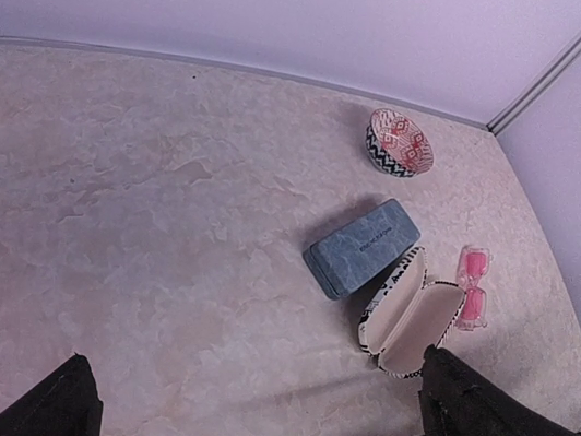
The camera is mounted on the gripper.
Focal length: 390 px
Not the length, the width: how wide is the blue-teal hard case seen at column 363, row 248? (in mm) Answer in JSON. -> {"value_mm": 66}
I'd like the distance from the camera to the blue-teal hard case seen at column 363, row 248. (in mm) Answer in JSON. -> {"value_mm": 417}
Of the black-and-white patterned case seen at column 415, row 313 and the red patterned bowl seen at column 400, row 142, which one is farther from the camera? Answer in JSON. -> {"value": "red patterned bowl"}
